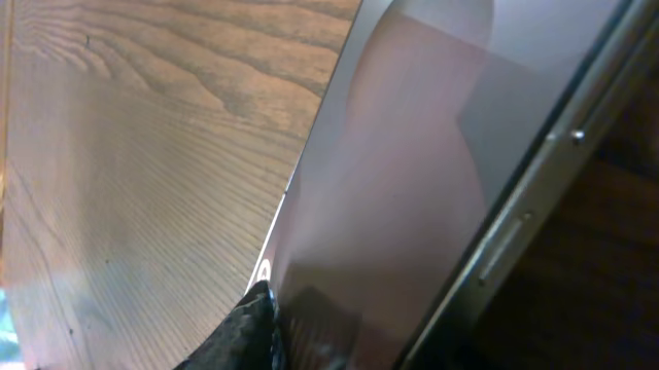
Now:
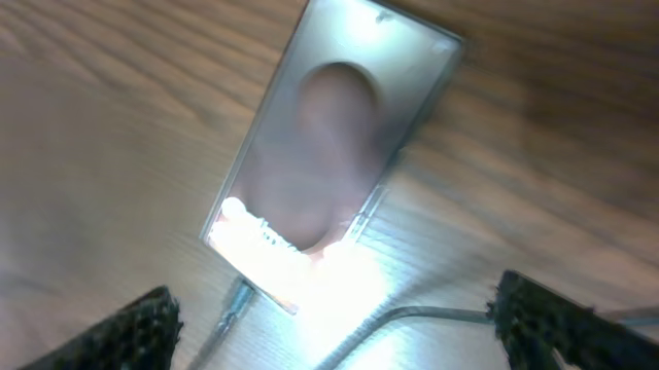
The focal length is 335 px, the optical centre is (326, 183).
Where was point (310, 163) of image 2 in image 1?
[353, 136]
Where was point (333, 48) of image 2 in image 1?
out of view
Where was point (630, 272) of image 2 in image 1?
out of view
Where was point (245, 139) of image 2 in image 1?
[274, 121]
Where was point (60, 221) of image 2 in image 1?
[116, 246]
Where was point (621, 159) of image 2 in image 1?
out of view
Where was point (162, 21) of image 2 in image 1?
out of view
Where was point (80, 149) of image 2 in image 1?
[133, 165]
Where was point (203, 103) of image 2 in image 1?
[231, 84]
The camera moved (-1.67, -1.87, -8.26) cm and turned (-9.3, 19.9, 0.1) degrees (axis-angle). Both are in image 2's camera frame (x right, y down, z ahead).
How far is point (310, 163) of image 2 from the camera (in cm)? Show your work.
Match in image 1: (353, 136)
Lens distortion: small
Corrected for the turn = (353, 136) rotated by (9.3, -19.9, -0.1) degrees = (233, 76)
Disparity in y = 76 − 163 = -87 px
Pixels from centre = 76 − 183 = -107 px
Depth = (focal length × move down − pixels from centre × move ahead) ÷ disparity = (335 × (-1.87) − (-107) × (-8.26)) ÷ (-87) = (-626.45 − 883.82) ÷ (-87) = -1510.27 ÷ (-87) = 17.4 cm
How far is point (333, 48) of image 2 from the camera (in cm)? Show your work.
Match in image 1: out of view, so can't triangulate
Depth by eye ≈ 15.9 cm
